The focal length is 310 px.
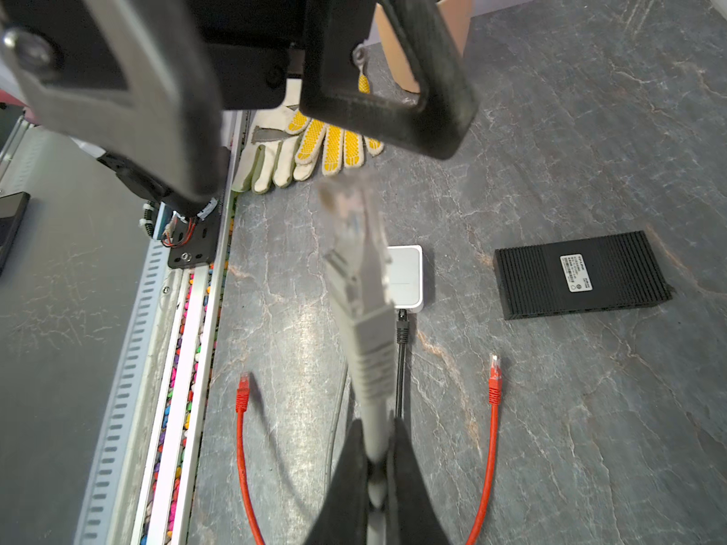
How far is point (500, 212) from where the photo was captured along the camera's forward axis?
1.193 feet

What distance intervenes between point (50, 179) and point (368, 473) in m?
0.83

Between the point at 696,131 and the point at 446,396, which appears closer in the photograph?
the point at 446,396

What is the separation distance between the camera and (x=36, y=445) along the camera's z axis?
0.41 m

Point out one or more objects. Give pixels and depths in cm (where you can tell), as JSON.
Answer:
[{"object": "grey Ethernet cable", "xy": [369, 339]}, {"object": "black network switch", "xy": [583, 274], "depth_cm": 29.4}]

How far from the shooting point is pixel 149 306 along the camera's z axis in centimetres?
44.2

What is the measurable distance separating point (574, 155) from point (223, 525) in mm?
550

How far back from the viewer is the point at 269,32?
0.10 m

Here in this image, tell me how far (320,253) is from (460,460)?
26.6cm

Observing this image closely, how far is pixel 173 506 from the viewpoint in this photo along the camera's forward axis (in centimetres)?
34.2

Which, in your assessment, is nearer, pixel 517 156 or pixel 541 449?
pixel 541 449

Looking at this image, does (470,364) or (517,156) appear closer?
(470,364)

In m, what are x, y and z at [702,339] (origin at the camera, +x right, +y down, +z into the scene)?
(0.312, 0.058, 0.273)

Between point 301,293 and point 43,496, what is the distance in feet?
1.21

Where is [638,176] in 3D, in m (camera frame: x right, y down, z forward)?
(0.316, -0.104, 0.338)

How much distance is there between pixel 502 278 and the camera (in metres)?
0.31

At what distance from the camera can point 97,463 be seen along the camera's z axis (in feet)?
1.24

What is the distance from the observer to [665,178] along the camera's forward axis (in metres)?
0.33
